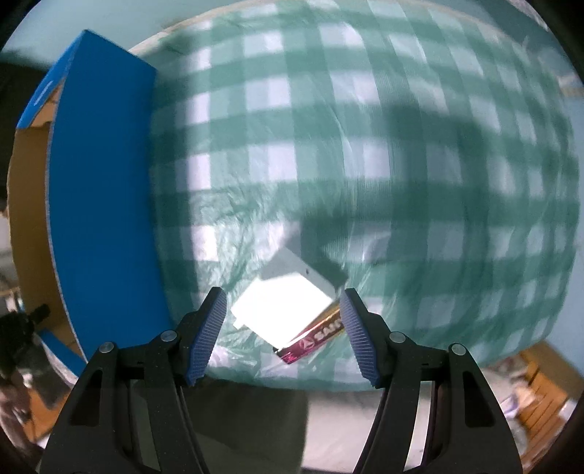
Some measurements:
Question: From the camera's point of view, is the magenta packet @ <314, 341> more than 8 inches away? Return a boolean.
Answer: False

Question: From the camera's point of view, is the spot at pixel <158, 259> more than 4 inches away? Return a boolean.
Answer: True

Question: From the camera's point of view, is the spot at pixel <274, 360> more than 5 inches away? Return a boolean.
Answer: True

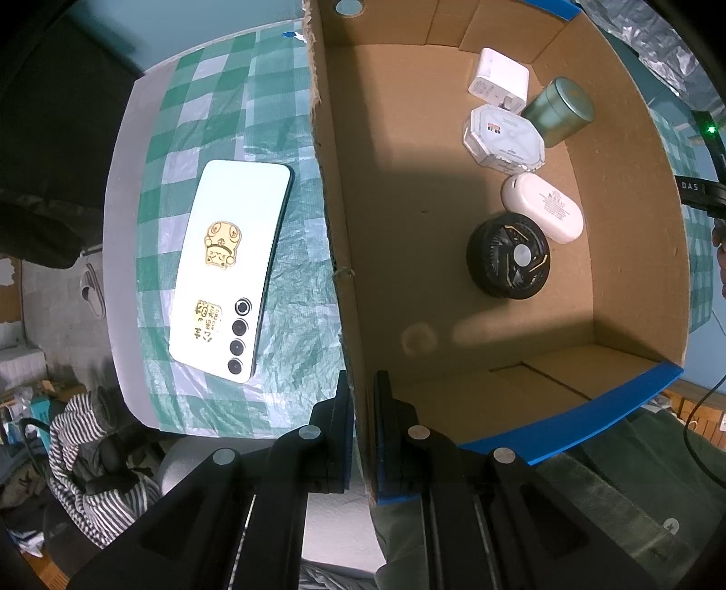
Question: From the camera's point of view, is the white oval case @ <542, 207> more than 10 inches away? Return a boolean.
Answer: False

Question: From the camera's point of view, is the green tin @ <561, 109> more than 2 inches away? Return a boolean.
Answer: True

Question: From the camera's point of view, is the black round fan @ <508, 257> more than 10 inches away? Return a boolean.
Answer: False

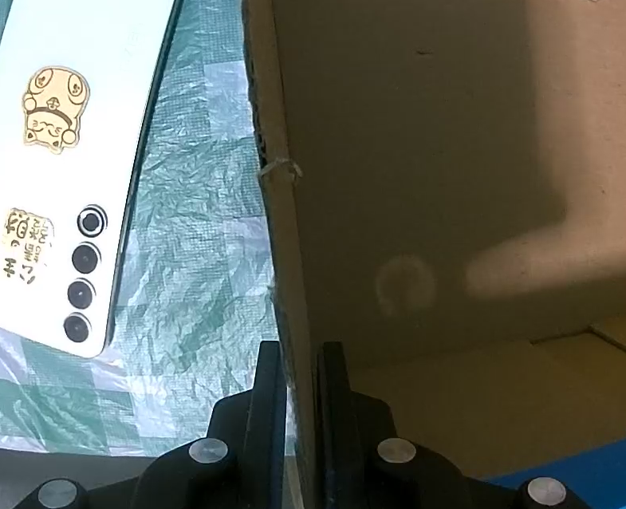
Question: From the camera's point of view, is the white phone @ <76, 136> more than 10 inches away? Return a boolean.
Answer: False

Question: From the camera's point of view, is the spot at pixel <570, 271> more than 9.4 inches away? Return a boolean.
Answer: False

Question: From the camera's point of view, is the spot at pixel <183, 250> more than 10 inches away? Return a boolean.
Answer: False

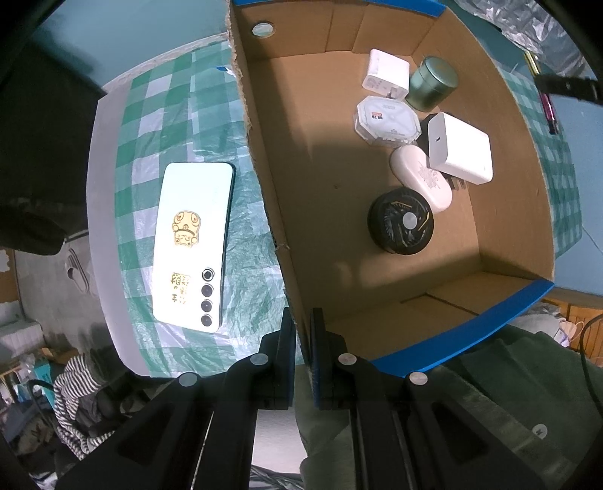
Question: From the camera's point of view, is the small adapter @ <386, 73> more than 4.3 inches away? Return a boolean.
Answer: True

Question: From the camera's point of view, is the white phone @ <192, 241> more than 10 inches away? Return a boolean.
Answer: False

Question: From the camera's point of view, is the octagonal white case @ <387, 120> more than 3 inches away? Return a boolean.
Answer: True

